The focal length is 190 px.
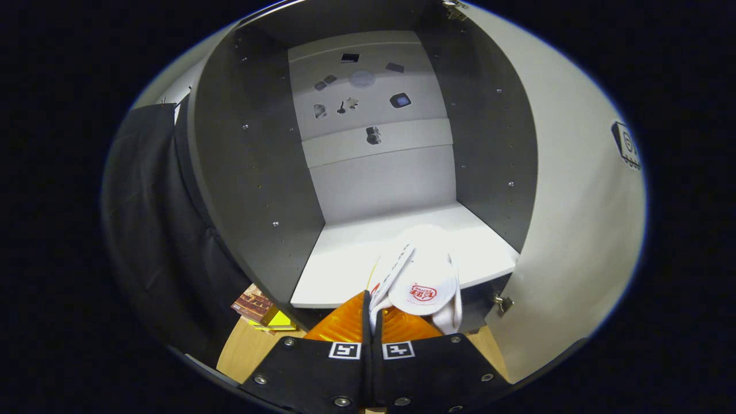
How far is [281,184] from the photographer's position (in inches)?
11.23

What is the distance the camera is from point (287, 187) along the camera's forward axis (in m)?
0.31

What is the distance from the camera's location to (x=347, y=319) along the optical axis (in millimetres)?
97

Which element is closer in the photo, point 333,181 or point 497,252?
point 497,252

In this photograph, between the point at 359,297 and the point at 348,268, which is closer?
the point at 359,297

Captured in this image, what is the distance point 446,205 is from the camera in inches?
16.94

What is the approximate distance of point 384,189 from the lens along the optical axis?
44.3 cm

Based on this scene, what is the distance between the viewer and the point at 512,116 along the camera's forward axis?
0.16 meters

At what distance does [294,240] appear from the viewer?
0.30m

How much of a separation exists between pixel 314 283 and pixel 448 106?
48.5cm

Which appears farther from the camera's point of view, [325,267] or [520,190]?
[325,267]

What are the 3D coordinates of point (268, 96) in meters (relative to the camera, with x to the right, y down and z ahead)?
(-0.188, -0.245, 0.233)

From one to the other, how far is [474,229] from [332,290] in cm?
27.3

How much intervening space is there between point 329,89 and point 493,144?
371mm

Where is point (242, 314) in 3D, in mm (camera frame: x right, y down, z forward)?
(-434, 385, 424)

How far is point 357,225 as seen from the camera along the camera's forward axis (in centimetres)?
43.2

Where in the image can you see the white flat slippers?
[422,284]

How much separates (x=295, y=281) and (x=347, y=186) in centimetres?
27.1
